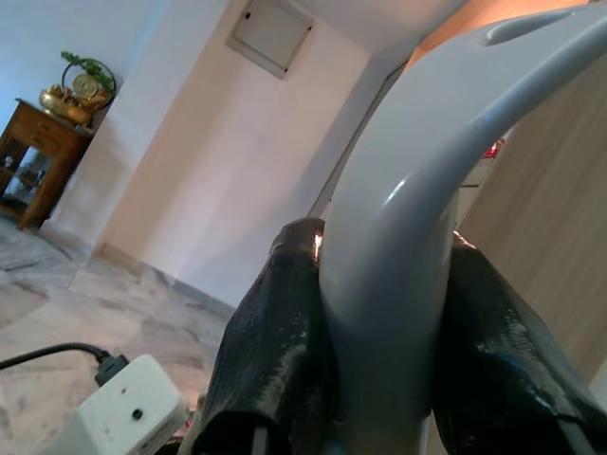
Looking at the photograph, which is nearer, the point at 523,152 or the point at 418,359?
the point at 418,359

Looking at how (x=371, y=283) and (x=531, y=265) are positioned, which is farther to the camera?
(x=531, y=265)

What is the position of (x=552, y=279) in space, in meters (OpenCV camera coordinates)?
(0.553, 0.124, 0.836)

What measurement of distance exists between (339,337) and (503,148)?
0.87 m

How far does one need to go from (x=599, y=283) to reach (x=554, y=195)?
23.1 cm

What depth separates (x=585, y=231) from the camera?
2.717 feet

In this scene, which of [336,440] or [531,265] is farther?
[531,265]

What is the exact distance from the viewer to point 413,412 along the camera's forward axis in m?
0.07

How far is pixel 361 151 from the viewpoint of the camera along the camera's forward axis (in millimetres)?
65

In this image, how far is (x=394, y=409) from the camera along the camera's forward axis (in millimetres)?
65

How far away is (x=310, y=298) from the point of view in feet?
0.20

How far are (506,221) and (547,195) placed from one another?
10.6cm

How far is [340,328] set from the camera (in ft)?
0.20

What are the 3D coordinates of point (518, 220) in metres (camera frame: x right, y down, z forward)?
(0.465, -0.006, 0.817)

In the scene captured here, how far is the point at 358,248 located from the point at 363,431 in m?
0.04

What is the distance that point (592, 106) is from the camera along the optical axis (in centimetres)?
80.0

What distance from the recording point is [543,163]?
2.649 ft

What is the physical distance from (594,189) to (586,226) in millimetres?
81

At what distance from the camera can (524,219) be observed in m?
0.82

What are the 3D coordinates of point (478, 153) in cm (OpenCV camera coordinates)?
(2.9, -1.1, 6.2)

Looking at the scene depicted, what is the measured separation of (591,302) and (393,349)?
1023mm
